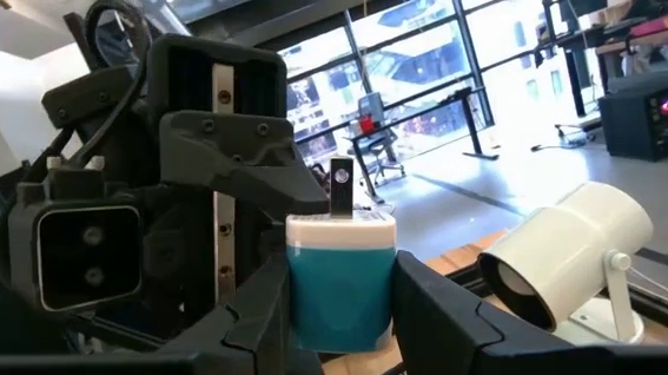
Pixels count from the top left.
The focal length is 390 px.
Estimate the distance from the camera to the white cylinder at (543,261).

about 38.8 cm

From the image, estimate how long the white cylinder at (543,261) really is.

about 17.2 cm

